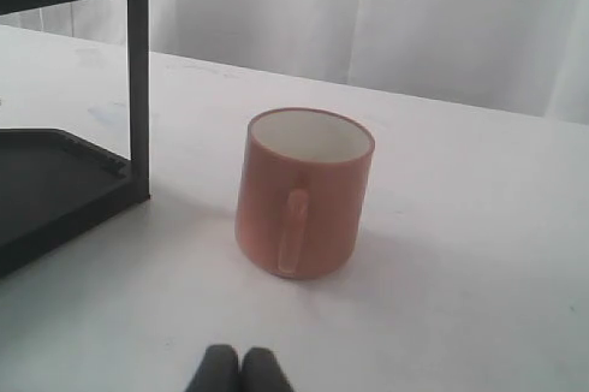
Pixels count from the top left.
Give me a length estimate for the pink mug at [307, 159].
11.4 cm
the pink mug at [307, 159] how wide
7.9 cm
